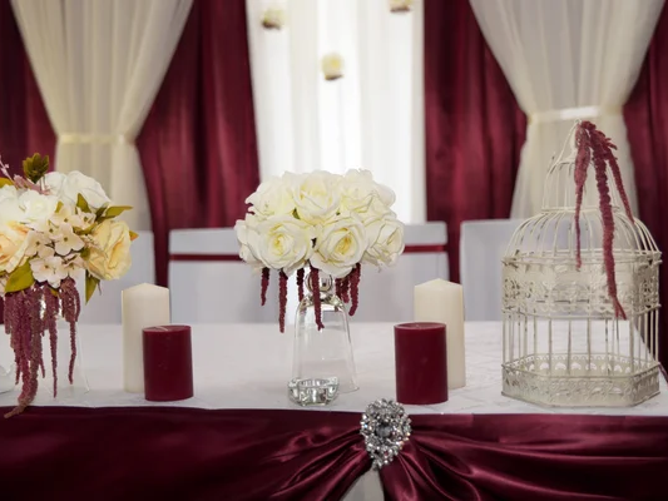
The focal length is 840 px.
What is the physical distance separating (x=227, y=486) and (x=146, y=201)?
2.28 metres

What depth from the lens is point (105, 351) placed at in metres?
1.61

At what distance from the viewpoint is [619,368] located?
1.34 metres

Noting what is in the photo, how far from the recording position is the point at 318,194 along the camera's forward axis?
112cm

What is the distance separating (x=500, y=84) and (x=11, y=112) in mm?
1901

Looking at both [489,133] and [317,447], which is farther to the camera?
[489,133]

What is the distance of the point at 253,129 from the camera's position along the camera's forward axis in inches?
125

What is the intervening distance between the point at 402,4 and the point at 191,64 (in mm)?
842

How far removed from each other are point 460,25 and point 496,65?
19 cm

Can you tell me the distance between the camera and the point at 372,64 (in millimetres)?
3028

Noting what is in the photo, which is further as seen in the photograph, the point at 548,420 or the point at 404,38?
the point at 404,38

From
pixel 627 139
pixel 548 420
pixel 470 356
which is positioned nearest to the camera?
pixel 548 420

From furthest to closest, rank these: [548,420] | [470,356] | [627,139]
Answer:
1. [627,139]
2. [470,356]
3. [548,420]

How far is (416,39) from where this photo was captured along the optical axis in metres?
3.00

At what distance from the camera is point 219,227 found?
3189mm

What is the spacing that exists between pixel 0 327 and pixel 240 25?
1633mm

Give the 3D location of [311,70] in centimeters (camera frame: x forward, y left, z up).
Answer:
(309, 8, 66)

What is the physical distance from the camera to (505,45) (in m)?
2.87

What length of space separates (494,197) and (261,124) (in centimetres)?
91

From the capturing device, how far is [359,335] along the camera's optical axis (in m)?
1.76

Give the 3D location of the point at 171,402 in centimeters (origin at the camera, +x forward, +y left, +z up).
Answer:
(119, 23, -22)

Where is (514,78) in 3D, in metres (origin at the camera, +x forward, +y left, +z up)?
(2.87, -0.62, 0.59)
